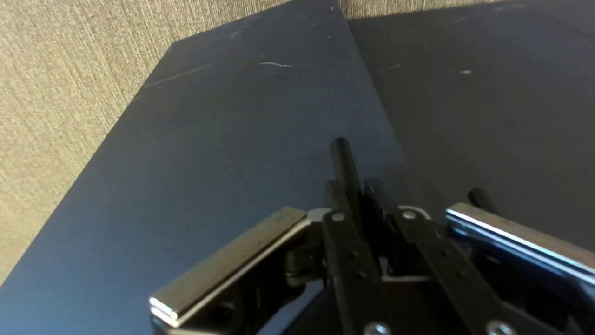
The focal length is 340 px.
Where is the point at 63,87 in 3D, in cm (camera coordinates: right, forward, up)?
(-58.3, 84.4, 20.2)

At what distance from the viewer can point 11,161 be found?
987 millimetres

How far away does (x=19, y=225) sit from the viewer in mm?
1165

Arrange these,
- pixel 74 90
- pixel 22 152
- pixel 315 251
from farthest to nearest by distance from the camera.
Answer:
pixel 22 152 → pixel 74 90 → pixel 315 251

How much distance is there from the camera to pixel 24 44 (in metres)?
0.775

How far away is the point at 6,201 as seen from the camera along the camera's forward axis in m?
1.092

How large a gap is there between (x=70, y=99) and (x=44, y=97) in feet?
0.208

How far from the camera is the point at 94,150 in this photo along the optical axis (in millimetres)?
970

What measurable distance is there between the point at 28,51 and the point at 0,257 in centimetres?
92.2

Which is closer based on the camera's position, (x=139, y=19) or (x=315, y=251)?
(x=315, y=251)

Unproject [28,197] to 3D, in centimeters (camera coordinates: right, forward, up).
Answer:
(-86.1, 108.5, -9.2)

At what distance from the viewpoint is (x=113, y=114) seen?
0.898 m

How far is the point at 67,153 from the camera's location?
3.198 ft

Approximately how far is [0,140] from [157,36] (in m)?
0.576

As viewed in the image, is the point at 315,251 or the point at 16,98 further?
the point at 16,98

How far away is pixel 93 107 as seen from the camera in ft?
2.894

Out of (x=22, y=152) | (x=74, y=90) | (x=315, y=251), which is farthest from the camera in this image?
(x=22, y=152)

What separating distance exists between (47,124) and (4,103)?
3.96 inches

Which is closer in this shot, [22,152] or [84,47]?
[84,47]

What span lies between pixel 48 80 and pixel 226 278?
976 millimetres

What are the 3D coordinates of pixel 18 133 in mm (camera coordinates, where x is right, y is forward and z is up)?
(-761, 927, 96)

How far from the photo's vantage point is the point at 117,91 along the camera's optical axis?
2.804 feet

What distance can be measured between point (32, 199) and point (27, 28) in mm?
586
